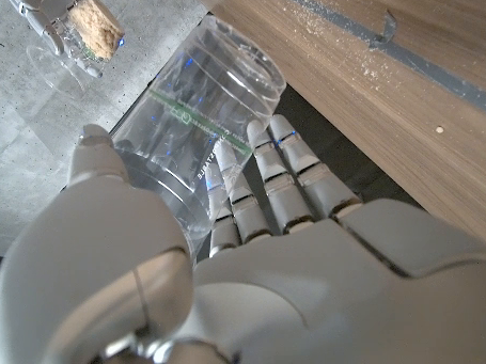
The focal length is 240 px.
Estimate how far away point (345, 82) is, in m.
0.342
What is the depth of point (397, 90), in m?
0.254
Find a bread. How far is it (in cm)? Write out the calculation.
Location: (92, 18)
Opposite edges: (82, 39), (112, 15)
Size in the image = sqrt((112 - 82)^2 + (39 - 15)^2) = 38 px
True size: about 5.5 cm
Distance = focal length * true size / size in the image = 240 * 5.5 / 38 = 34.7 cm
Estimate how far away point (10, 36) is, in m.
0.708
